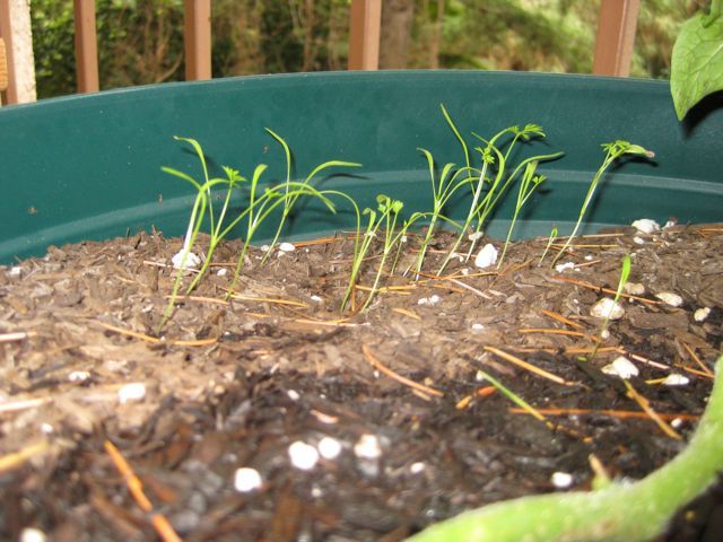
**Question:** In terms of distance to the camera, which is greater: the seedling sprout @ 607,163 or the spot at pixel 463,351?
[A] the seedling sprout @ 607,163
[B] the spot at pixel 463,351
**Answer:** A

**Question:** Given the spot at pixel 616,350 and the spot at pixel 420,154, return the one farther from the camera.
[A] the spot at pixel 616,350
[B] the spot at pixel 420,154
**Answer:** B

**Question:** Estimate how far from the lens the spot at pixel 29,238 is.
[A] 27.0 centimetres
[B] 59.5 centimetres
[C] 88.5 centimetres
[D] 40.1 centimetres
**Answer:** D

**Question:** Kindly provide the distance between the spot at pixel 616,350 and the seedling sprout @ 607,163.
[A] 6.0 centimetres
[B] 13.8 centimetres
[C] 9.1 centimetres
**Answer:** C

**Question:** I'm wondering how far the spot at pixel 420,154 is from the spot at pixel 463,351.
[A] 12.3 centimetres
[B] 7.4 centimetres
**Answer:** A

